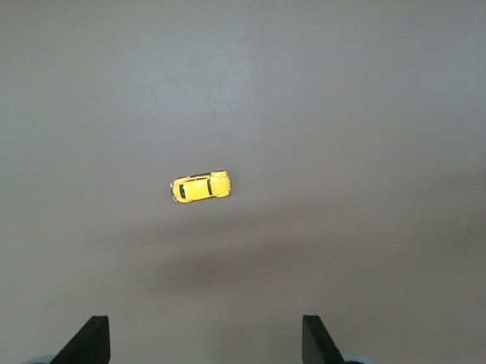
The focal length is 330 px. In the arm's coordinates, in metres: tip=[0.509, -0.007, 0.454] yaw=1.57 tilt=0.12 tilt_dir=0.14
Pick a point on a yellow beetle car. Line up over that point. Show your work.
Yellow beetle car: at (192, 188)
Going straight down, the gripper lands at: (217, 181)
Error right in the picture: about -0.045 m
Error up in the picture: about -0.012 m
Picture right, in the arm's axes = (cos(yaw), sin(yaw)) = (cos(1.57), sin(1.57)) = (0.001, 1.000)
Picture up, in the arm's axes = (-sin(yaw), cos(yaw)) = (-1.000, 0.001)
Move = error right * picture right + error up * picture up = -0.045 * (0.001, 1.000) + (-0.012) * (-1.000, 0.001) = (0.012, -0.045) m
New position = tip + move = (0.509, -0.007) + (0.012, -0.045) = (0.521, -0.052) m
Distance to move = sqrt(0.012^2 + (-0.045)^2) = 0.047 m
Lined up before the move (within 0.02 m)? 0.047 >= 0.02, so no
